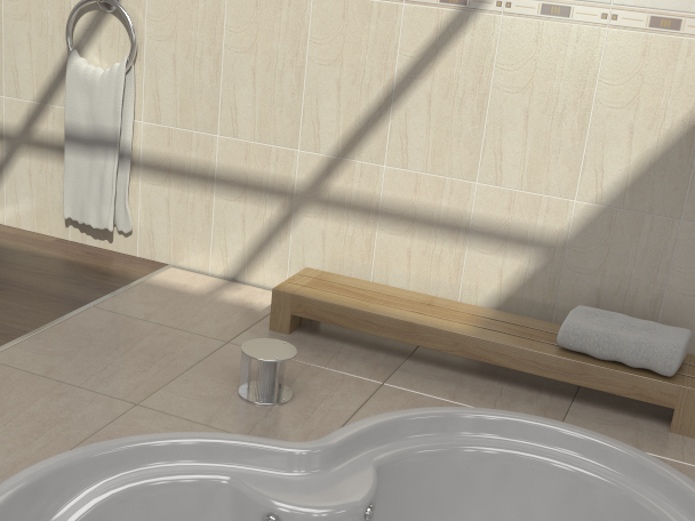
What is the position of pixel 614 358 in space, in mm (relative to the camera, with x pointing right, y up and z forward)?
(730, -268, 2804)

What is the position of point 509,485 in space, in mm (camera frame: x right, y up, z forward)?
(431, -600, 2712)

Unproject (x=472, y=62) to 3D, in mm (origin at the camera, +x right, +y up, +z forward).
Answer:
(373, 592, 3069)

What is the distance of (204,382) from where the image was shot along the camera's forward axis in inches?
109

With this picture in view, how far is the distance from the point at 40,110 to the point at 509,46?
1.74 meters

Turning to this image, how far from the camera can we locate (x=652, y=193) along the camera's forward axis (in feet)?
9.75

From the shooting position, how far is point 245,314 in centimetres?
327

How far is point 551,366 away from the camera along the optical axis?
285 centimetres

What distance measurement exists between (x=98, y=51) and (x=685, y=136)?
6.46ft

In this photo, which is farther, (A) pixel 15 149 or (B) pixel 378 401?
(A) pixel 15 149

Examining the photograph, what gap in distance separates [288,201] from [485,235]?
2.23 feet

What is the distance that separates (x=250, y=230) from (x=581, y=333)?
1221 mm

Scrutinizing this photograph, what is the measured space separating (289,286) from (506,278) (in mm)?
680

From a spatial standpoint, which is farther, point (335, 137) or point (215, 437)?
point (335, 137)

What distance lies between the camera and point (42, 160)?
3.75 metres

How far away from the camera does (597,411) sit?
2.85 m

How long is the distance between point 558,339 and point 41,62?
2090 mm

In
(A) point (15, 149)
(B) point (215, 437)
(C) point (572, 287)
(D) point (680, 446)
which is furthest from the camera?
(A) point (15, 149)

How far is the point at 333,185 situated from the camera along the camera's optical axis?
132 inches

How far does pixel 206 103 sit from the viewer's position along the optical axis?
3.44 metres

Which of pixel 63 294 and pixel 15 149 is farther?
pixel 15 149

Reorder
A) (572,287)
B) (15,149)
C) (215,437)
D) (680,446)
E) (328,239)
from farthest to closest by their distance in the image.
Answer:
(15,149)
(328,239)
(572,287)
(680,446)
(215,437)

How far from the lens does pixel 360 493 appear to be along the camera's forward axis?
7.84ft
